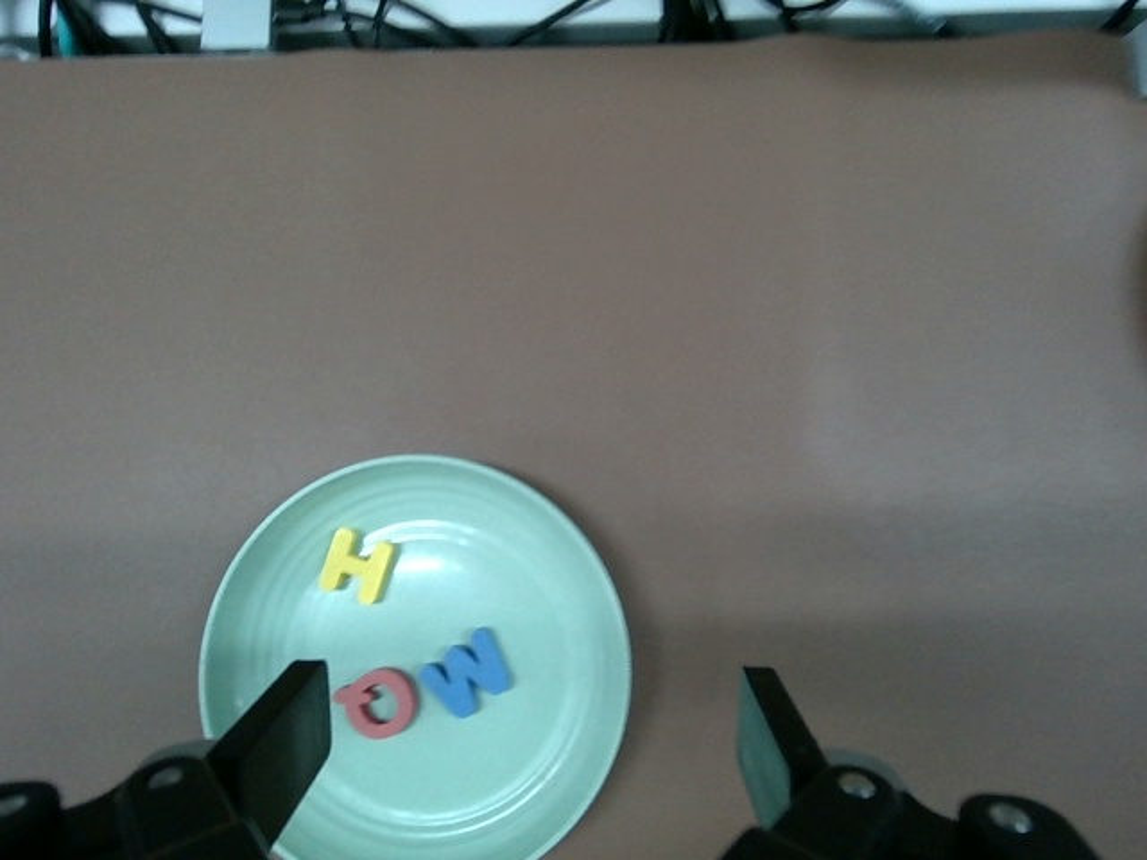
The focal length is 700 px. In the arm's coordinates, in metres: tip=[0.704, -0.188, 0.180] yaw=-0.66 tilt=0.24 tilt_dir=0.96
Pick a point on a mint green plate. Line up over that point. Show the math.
Mint green plate: pixel (495, 783)
Where the gripper would land: (564, 619)
Error right in the image ≈ -0.035 m
Error up in the image ≈ -0.076 m
Image right, in the arm's axes = (cos(yaw), sin(yaw)) = (cos(-0.66), sin(-0.66)) = (0.790, -0.613)
Image up, in the arm's axes = (-sin(yaw), cos(yaw)) = (0.613, 0.790)
Move = error right × image right + error up × image up = -0.035 × (0.790, -0.613) + (-0.076) × (0.613, 0.790) = (-0.074, -0.039) m
Goal = tip + move = (0.704, -0.188) + (-0.074, -0.039) = (0.630, -0.227) m
Length of the move = √((-0.074)² + (-0.039)²) = 0.084 m
Lined up before the move (within 0.02 m)? 0.084 ≥ 0.02, so no
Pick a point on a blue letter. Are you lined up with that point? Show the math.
Blue letter: pixel (472, 667)
Where the gripper would land: (564, 619)
Error right in the image ≈ -0.045 m
Error up in the image ≈ -0.022 m
Image right, in the arm's axes = (cos(yaw), sin(yaw)) = (cos(-0.66), sin(-0.66)) = (0.790, -0.613)
Image up, in the arm's axes = (-sin(yaw), cos(yaw)) = (0.613, 0.790)
Move = error right × image right + error up × image up = -0.045 × (0.790, -0.613) + (-0.022) × (0.613, 0.790) = (-0.049, 0.010) m
Goal = tip + move = (0.704, -0.188) + (-0.049, 0.010) = (0.655, -0.178) m
Length of the move = √((-0.049)² + 0.010²) = 0.050 m
Lined up (within 0.02 m)? 0.050 ≥ 0.02, so no
